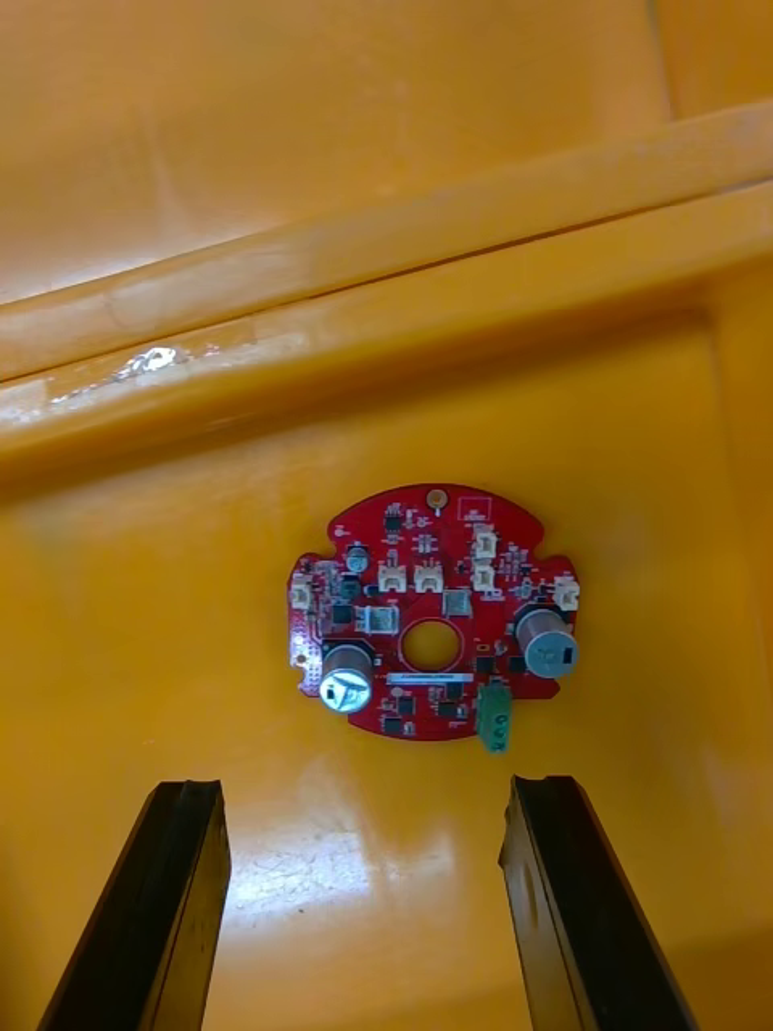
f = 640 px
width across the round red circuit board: 3.4 inches
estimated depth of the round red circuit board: 7.8 inches
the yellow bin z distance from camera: 8.3 inches
